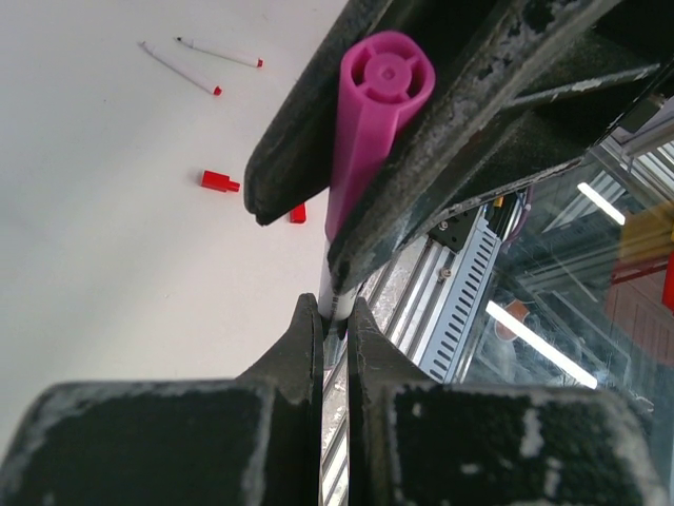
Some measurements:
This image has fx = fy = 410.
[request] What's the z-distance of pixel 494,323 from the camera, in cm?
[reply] 46 cm.
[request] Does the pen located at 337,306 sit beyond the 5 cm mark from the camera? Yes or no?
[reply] Yes.
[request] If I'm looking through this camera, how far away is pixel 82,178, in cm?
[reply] 34 cm.
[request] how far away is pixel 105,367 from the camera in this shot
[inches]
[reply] 12 in.
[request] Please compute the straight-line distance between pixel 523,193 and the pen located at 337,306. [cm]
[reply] 51 cm.
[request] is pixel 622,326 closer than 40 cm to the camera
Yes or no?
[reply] No.
